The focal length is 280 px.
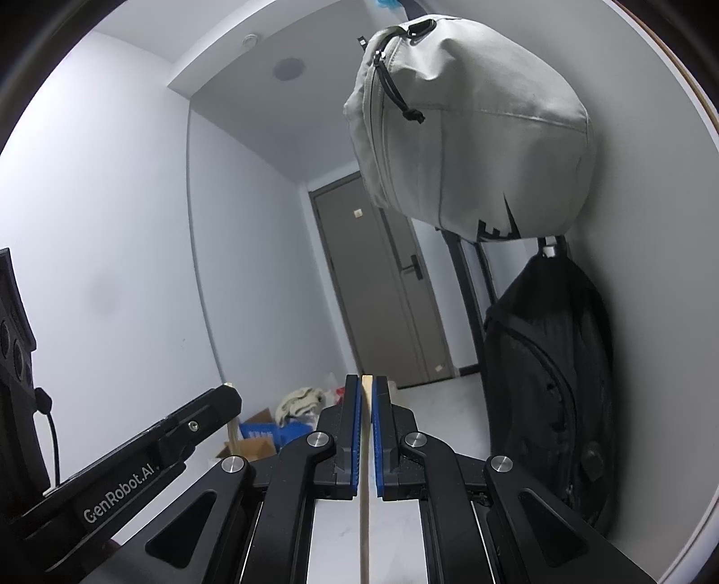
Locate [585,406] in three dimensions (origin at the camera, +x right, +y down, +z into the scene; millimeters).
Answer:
(177, 77, 163)

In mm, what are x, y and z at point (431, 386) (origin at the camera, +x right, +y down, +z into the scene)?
(513, 603, 2137)

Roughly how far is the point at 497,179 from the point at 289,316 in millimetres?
1792

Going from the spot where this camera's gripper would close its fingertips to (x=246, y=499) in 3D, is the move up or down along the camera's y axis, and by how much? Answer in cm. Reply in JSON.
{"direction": "down", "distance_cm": 2.2}

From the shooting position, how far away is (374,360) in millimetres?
2411

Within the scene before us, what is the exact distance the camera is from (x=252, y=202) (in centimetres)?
173.7

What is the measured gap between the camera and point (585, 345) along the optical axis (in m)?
0.182

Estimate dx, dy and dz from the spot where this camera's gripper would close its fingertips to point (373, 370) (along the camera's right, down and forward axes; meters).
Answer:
(0.050, 0.485, 2.301)

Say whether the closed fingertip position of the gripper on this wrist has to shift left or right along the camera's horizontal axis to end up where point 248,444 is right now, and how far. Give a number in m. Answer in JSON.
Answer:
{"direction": "left", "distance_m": 0.491}

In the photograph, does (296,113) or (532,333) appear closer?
(532,333)

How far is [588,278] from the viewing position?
0.665 ft

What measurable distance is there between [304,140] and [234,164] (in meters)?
1.086

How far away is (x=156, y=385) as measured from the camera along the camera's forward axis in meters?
0.819

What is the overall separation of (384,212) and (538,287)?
216.0cm

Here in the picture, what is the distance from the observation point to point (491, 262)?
1.039 meters

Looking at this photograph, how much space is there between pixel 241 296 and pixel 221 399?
4.854ft

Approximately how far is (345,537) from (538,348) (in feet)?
3.090

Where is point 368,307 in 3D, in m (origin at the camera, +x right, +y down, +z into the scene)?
(0.010, -0.041, 2.378)

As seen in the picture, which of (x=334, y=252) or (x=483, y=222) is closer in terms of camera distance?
(x=483, y=222)

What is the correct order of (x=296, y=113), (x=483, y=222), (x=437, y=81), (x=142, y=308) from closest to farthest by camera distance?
1. (x=437, y=81)
2. (x=483, y=222)
3. (x=142, y=308)
4. (x=296, y=113)

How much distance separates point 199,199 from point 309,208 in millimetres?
1282

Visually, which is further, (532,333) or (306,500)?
(532,333)

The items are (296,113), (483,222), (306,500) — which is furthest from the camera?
(296,113)

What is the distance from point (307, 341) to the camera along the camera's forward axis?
197.4cm

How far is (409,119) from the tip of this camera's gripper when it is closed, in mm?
175

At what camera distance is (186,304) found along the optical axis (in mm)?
1071

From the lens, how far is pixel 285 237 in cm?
204.8
